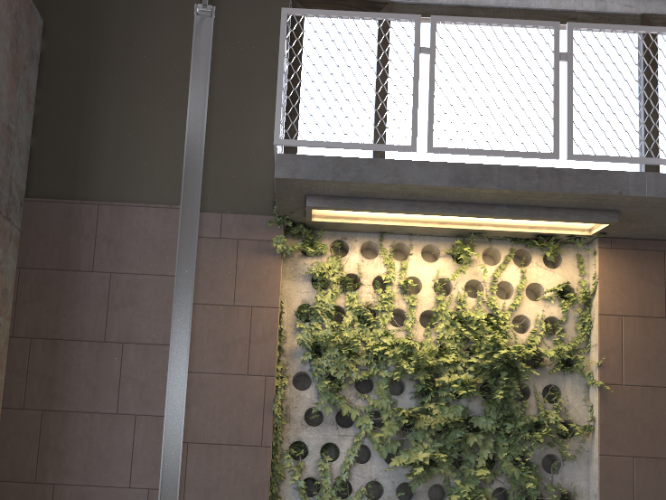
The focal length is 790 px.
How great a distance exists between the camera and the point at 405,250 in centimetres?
617

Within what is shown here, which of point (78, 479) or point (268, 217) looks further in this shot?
point (268, 217)

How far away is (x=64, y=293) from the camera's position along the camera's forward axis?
5.57m

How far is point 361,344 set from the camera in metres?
5.81

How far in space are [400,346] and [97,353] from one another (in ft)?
7.06

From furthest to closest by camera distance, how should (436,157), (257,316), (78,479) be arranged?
(436,157), (257,316), (78,479)

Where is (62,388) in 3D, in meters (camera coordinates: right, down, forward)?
(-1.88, 0.95, 5.37)

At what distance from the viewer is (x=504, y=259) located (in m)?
6.05

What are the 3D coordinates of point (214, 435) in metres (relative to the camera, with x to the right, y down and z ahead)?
(-0.83, 1.30, 5.44)

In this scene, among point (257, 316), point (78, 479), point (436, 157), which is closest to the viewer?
point (78, 479)

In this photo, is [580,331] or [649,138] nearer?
[580,331]

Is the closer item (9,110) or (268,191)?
(9,110)

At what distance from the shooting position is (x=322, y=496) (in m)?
5.48

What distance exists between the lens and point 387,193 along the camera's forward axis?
5269 millimetres

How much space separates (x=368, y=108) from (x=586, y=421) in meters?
2.89

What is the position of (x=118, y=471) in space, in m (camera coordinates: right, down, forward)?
(-1.47, 1.50, 5.22)

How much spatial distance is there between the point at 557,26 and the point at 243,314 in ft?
9.26

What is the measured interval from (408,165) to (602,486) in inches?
102

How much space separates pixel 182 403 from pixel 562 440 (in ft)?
12.7

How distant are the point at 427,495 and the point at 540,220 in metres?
2.06

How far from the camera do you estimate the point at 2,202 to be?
5348 mm

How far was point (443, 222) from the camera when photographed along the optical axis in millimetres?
5756

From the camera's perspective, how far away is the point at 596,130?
6411 millimetres
